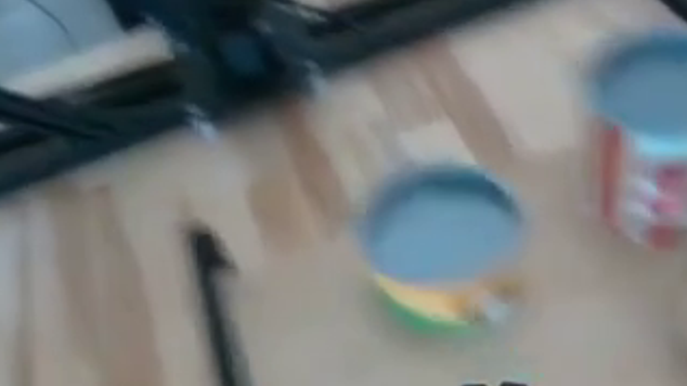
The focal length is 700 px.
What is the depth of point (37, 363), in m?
0.498
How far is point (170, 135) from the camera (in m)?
0.627
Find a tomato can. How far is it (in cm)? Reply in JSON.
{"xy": [672, 85], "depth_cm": 27.7}
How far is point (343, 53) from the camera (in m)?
0.640
